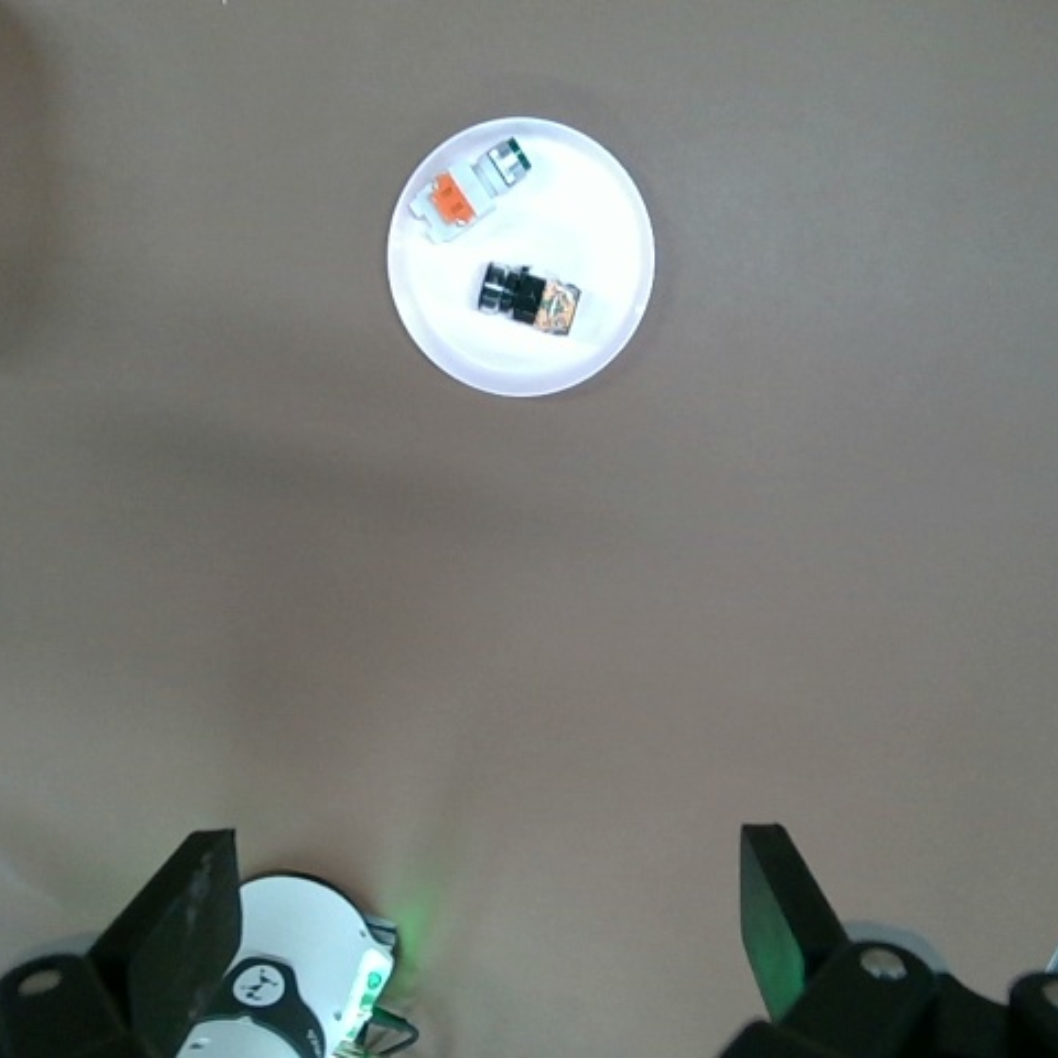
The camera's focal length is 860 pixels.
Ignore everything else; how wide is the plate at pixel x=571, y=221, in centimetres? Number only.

18.3

